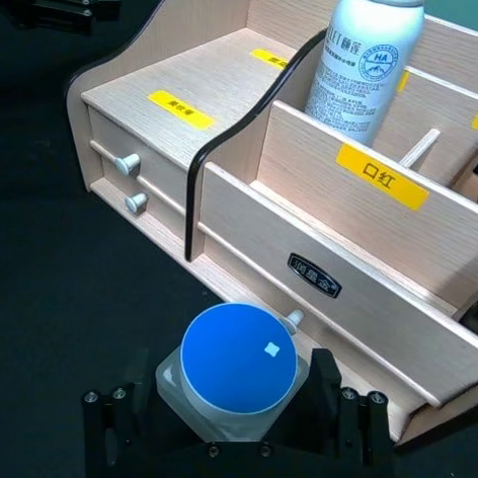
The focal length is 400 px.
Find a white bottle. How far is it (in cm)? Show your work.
Pixel: (375, 26)
Edges: (326, 38), (402, 71)
Apparent size = sqrt((402 - 326)**2 + (71 - 38)**2) = 83 px
Physical size ~ 4.1 cm
Distance = focal length * physical size / apparent size = 400 * 4.1 / 83 = 19.8 cm
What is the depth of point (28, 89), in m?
0.408
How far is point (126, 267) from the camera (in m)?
0.272
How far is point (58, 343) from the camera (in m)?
0.235
